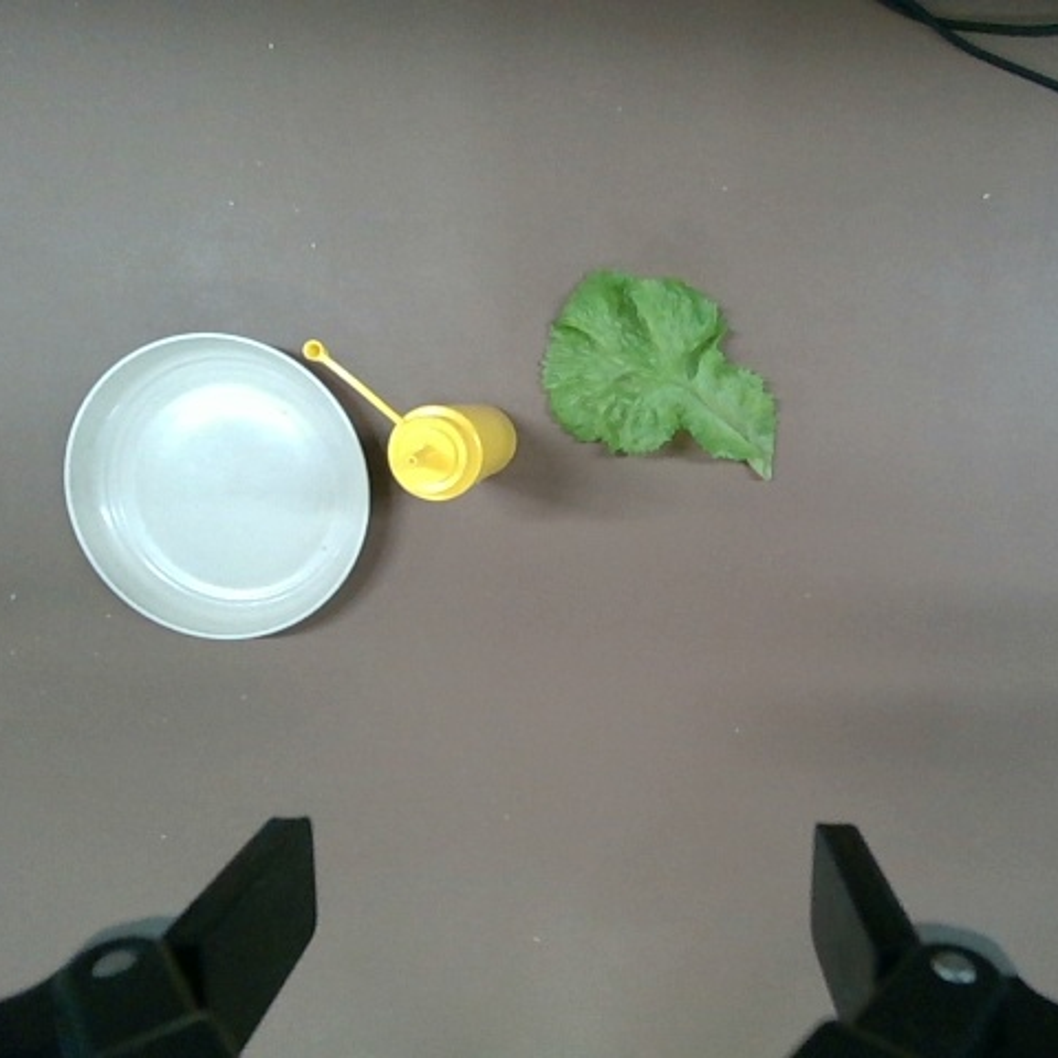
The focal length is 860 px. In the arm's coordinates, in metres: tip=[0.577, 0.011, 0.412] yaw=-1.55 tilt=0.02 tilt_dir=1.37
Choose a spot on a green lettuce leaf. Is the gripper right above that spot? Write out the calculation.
Green lettuce leaf: pixel (638, 373)
Where the gripper would land: (618, 552)
Error right in the picture ≈ 0.013 m
Error up in the picture ≈ 0.118 m
Picture right, in the arm's axes = (cos(yaw), sin(yaw)) = (cos(-1.55), sin(-1.55)) = (0.021, -1.000)
Picture up, in the arm's axes = (-sin(yaw), cos(yaw)) = (1.000, 0.021)
Move = error right × picture right + error up × picture up = 0.013 × (0.021, -1.000) + 0.118 × (1.000, 0.021) = (0.118, -0.011) m
Goal = tip + move = (0.577, 0.011) + (0.118, -0.011) = (0.695, 0.000) m
Distance to move = √(0.118² + (-0.011)²) = 0.119 m
Lined up (within 0.02 m)? 0.119 ≥ 0.02, so no
